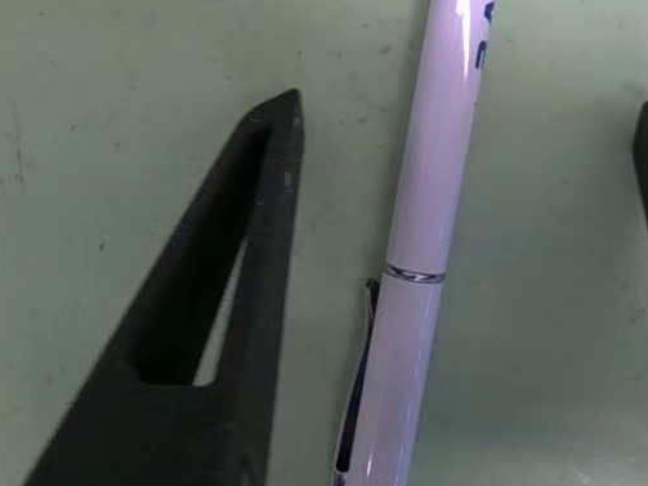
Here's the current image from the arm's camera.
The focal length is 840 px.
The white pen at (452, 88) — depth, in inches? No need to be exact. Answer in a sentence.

The range from the camera to the white pen at (452, 88) is 5 inches.

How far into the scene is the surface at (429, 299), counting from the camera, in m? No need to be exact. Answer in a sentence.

Measured from the camera, the surface at (429, 299) is 0.12 meters away.

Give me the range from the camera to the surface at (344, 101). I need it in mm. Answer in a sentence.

Looking through the camera, the surface at (344, 101) is about 123 millimeters away.

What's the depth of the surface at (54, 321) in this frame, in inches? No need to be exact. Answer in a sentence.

In camera coordinates, the surface at (54, 321) has a depth of 5 inches.

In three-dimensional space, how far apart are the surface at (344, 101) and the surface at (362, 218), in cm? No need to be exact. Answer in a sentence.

Measured in 3D, the distance from the surface at (344, 101) to the surface at (362, 218) is 2 centimeters.

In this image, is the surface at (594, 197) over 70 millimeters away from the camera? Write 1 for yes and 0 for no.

1

